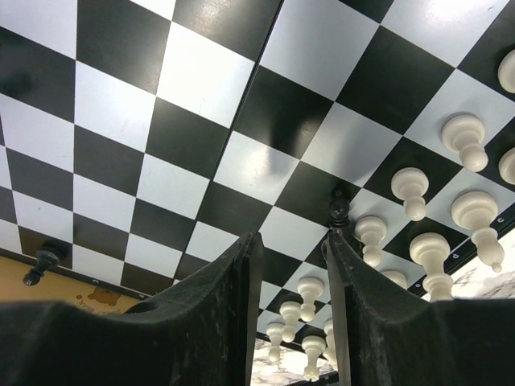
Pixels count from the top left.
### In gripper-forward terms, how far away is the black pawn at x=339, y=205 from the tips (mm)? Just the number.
20

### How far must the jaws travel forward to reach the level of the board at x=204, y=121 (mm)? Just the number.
37

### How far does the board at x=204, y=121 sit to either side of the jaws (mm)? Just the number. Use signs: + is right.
-37

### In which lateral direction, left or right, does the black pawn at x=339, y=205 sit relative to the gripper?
right

